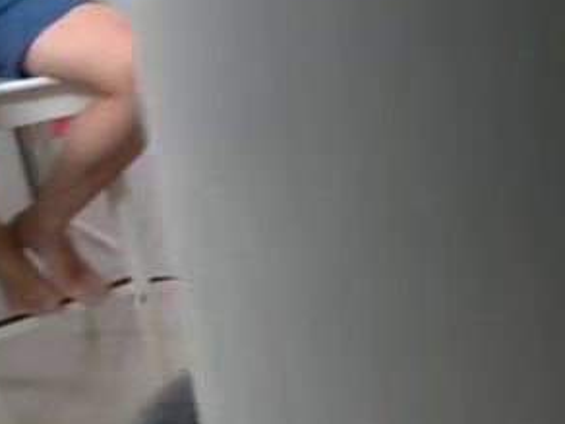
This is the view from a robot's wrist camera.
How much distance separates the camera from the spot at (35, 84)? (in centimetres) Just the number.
112.7

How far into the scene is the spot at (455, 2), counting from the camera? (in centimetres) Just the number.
4.2

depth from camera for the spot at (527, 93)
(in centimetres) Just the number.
4.2

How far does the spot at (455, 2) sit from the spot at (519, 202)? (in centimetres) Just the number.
1.2

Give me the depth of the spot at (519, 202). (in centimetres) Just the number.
4.4

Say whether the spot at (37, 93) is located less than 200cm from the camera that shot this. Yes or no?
yes

